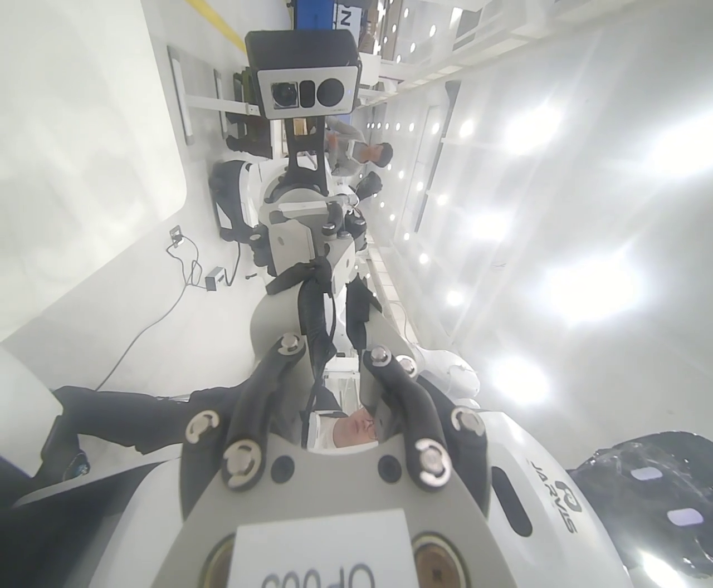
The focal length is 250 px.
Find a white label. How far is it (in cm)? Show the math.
Pixel: (365, 550)
Opposite edges: (234, 548), (411, 548)
Apparent span = 411 − 234 = 177 px
True span ≈ 3.4 cm
Depth = focal length × true span / apparent span = 250 × 3.4 / 177 = 4.8 cm
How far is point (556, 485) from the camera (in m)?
0.33
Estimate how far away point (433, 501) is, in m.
0.05
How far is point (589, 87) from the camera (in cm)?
310.3
